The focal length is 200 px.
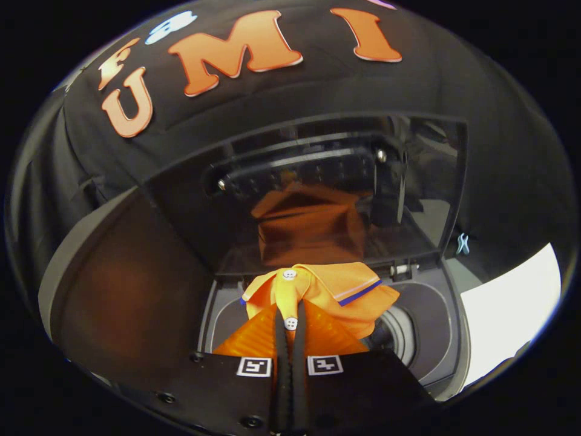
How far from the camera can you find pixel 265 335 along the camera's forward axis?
0.093m

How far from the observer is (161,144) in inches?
22.84

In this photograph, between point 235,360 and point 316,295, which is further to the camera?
point 316,295

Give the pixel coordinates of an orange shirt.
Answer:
[322,290]

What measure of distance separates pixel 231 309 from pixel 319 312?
23.0 centimetres

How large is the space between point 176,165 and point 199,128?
46.9 centimetres

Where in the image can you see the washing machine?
(431,326)

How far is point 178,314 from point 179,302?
24 millimetres

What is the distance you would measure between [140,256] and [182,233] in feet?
0.294

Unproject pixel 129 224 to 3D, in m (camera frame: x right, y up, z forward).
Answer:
(-0.219, -0.008, 0.196)

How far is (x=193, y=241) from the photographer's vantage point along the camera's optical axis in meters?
0.293

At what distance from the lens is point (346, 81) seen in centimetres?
43.6

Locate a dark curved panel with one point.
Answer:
[128, 285]

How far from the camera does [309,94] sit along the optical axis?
478 millimetres

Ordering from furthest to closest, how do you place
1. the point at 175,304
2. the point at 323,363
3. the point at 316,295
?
the point at 175,304, the point at 316,295, the point at 323,363

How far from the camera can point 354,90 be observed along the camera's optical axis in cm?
45.7

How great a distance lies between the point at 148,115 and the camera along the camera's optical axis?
48.0 cm

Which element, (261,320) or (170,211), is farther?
(170,211)

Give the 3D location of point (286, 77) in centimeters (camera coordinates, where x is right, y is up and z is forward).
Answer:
(-1.2, 48.7, 43.7)

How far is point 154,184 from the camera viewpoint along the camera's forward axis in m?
0.229
